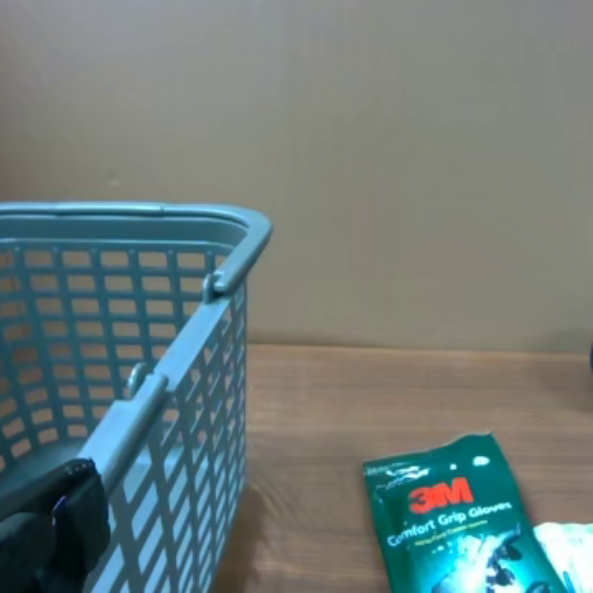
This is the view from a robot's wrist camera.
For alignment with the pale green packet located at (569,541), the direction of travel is right.
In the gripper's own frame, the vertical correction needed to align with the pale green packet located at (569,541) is 12.2 inches down.
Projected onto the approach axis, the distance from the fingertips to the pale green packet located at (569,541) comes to 9.5 inches.
